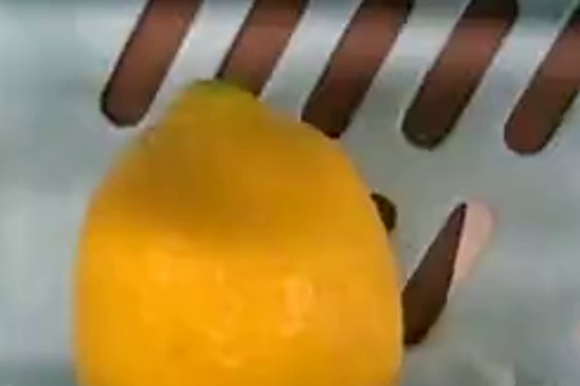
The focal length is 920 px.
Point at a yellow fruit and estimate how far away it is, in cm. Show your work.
Pixel: (240, 342)
Endpoints: (76, 314), (398, 314)
Size in pixels = 398 - 76 = 322 px
Physical size ≈ 5.6 cm
Distance = focal length · physical size / size in pixels = 920 · 5.6 / 322 = 16.0 cm
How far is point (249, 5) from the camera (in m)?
0.193
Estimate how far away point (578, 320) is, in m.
0.206
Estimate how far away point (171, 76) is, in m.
0.197
